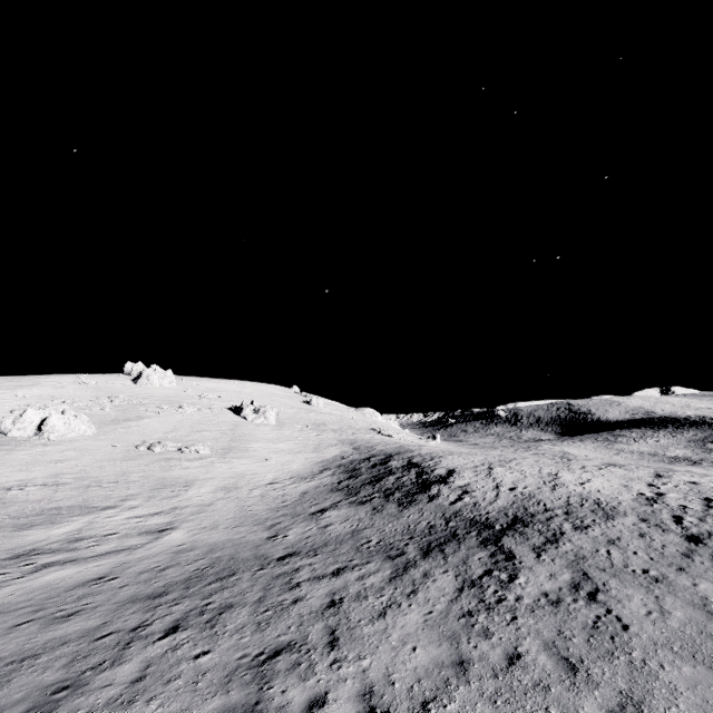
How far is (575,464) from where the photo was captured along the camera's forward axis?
2744cm

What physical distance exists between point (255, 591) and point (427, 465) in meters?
20.8

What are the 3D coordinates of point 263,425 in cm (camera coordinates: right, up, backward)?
(-1372, -1011, -5259)

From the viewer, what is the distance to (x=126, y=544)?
16.5m

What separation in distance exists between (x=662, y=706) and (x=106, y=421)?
1935 inches

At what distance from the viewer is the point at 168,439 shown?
38.9 m

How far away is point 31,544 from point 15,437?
77.2 feet

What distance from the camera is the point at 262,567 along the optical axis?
42.5 feet

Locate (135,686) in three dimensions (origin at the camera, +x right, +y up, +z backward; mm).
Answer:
(-4475, -6685, -7215)

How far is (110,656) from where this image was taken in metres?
8.24

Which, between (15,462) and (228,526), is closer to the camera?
(228,526)

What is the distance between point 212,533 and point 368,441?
1249 inches

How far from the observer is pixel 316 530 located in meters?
17.0

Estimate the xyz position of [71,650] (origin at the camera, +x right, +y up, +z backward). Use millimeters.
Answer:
(-6855, -7070, -8586)

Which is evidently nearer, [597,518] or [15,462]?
[597,518]

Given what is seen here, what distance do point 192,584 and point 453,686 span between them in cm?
907

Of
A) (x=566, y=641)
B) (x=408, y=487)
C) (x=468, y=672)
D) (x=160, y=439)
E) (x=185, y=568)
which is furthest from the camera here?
(x=160, y=439)

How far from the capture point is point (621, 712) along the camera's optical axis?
596cm

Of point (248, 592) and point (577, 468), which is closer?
point (248, 592)

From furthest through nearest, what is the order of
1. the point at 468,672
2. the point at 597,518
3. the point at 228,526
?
the point at 228,526 → the point at 597,518 → the point at 468,672

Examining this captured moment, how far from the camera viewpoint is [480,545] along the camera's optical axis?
1341 cm

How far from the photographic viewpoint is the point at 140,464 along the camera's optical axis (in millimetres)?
30594

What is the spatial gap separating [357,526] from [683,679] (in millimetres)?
12356
